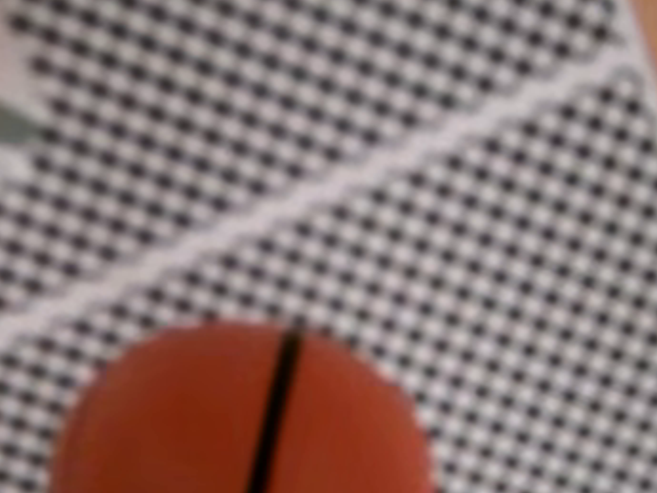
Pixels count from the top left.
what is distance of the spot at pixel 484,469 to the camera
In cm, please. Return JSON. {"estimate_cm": 23.8}
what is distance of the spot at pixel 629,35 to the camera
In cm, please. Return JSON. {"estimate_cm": 23.2}
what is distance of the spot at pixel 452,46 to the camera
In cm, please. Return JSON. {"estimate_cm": 22.1}
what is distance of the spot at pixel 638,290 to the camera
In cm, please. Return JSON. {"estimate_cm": 24.3}
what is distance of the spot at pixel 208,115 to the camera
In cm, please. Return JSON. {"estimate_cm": 20.8}
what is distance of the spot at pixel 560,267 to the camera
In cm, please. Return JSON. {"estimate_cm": 23.6}
